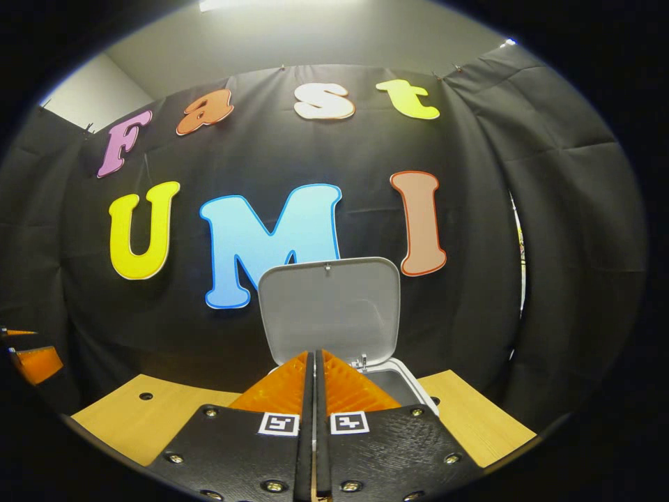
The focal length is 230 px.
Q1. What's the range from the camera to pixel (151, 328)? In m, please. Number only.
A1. 0.446

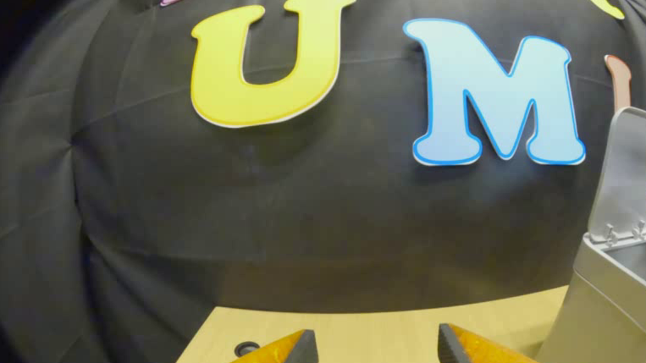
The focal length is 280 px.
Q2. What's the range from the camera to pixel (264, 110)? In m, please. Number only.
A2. 0.458

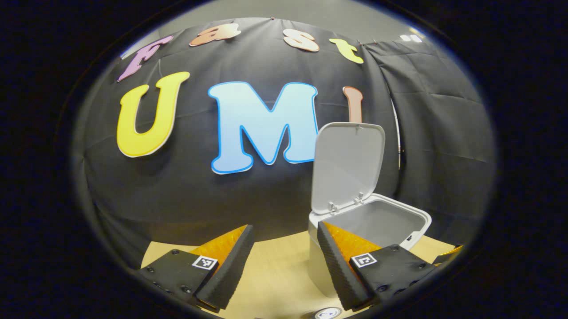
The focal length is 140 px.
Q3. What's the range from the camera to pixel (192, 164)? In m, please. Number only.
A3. 0.375

